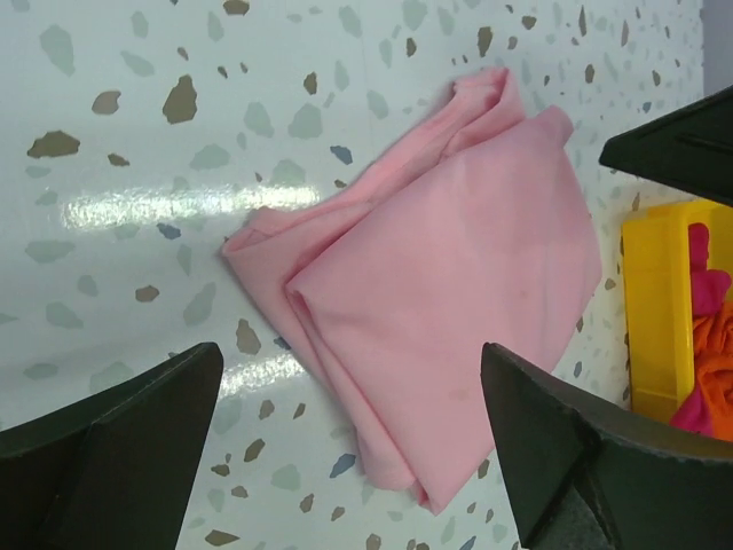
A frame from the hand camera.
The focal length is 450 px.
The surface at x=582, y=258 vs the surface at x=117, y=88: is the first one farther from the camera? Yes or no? Yes
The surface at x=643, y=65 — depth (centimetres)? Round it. 46
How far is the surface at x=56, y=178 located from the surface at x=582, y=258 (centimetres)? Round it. 33
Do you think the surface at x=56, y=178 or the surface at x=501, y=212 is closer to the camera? surface at x=56, y=178
